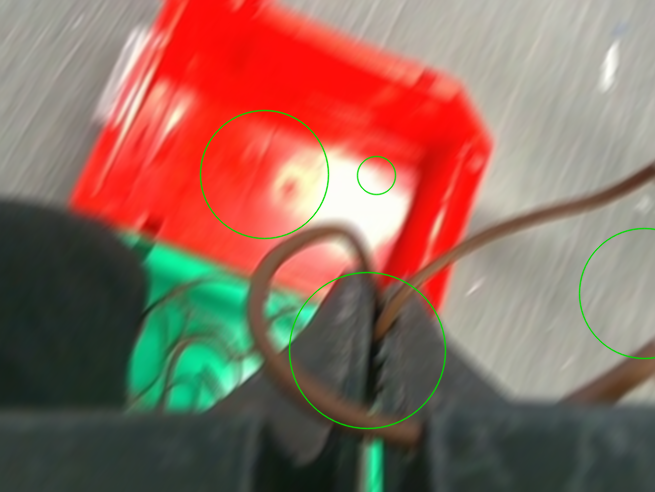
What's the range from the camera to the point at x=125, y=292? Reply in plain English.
Depth: 249 mm.
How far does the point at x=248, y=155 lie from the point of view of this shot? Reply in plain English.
I'd say 410 mm.
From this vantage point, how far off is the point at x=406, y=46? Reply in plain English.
439 mm, roughly.
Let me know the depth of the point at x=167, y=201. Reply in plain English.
The depth is 399 mm.
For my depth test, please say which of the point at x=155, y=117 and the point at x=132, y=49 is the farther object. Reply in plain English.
The point at x=155, y=117 is more distant.
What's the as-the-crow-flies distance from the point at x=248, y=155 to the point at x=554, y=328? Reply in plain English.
Best guess: 200 mm.
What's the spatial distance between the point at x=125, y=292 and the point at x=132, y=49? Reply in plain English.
Roughly 128 mm in a straight line.
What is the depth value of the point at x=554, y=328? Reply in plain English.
The camera is 435 mm from the point at x=554, y=328.
